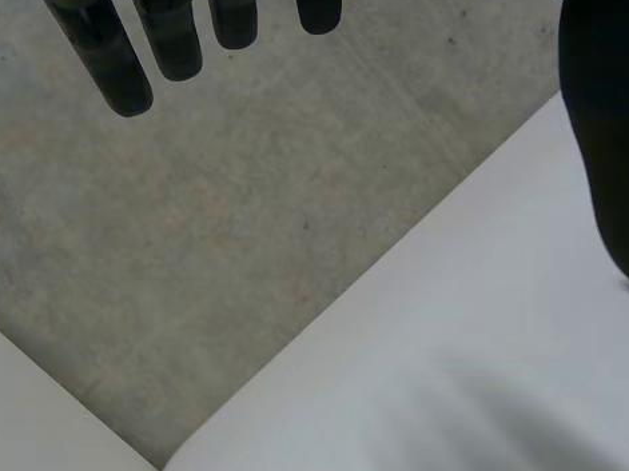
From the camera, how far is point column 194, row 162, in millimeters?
661 mm

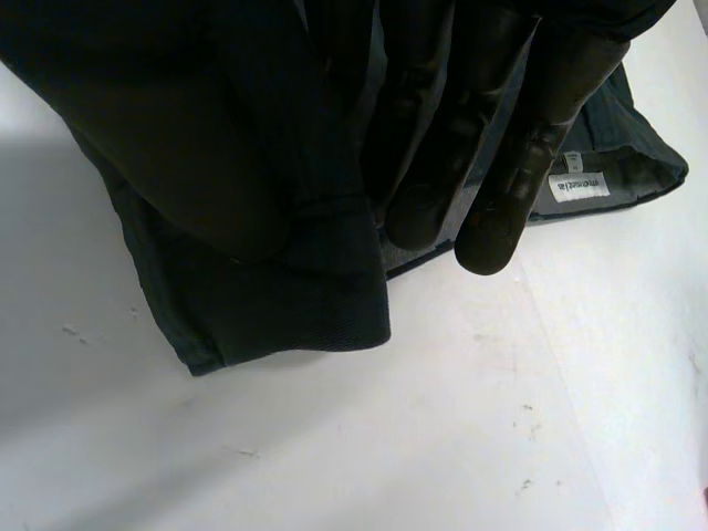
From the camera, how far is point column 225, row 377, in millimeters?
142 mm

